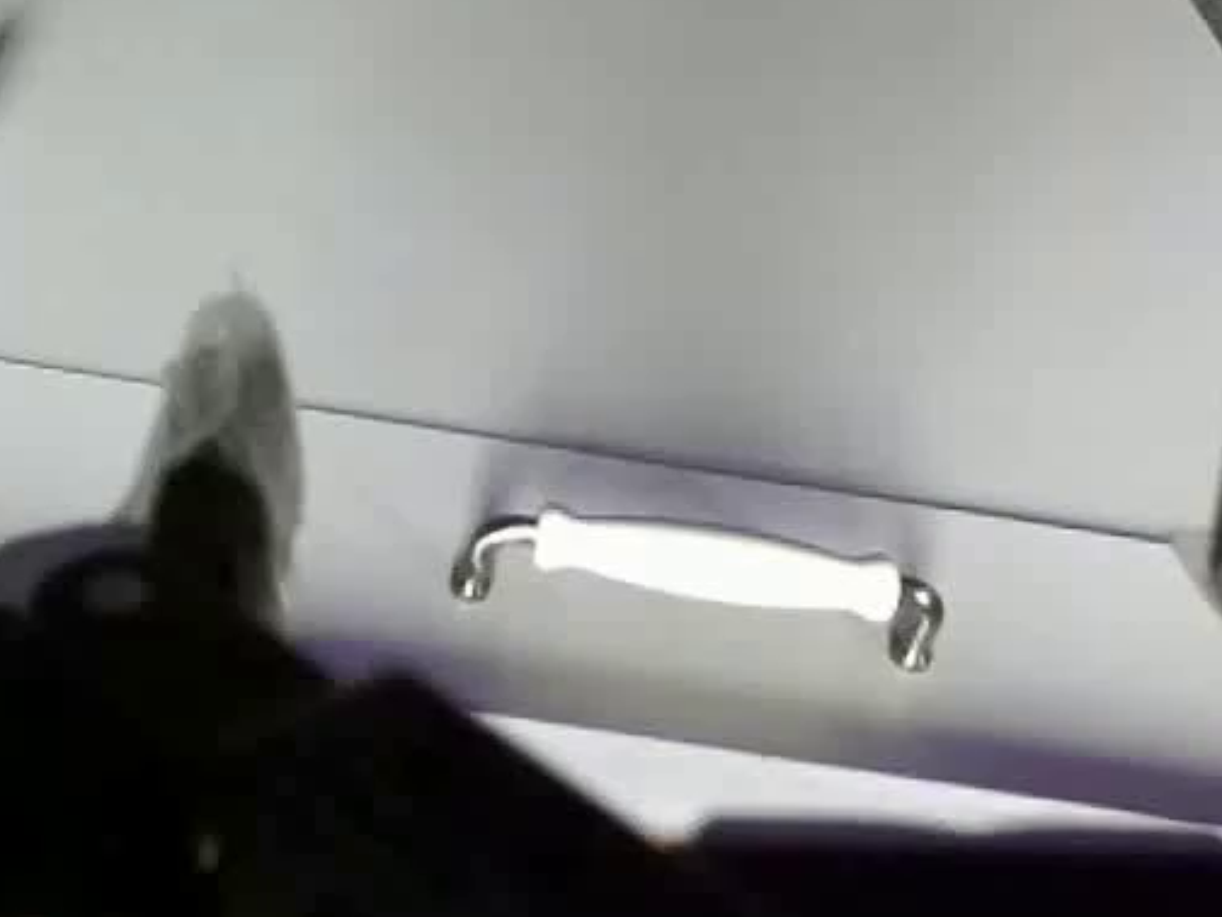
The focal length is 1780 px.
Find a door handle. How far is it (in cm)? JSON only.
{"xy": [714, 566], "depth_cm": 47.9}
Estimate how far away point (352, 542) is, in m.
0.484
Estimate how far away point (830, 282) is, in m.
0.622
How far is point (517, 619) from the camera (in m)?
0.471
